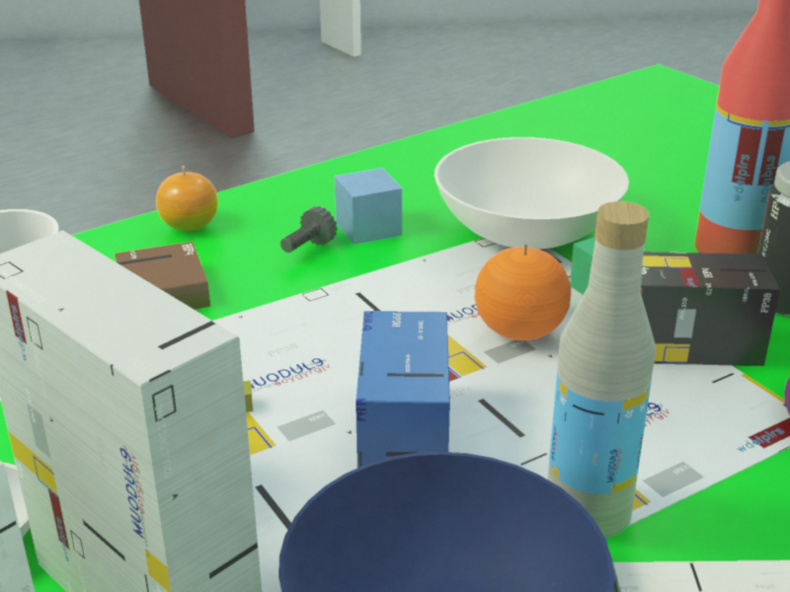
1. Along the viewing direction, how far away is the box @ (709,307)?
35.0 inches
2. Depth check: which is nearer the camera, pixel (469,484) or the cube @ (368,205)?
Pixel (469,484)
3. Need to know how much deeper pixel (235,22) is than pixel (486,424).
81.8 inches
4. Which has the larger distance to the camera, pixel (398,349) or pixel (526,183)?
Pixel (526,183)
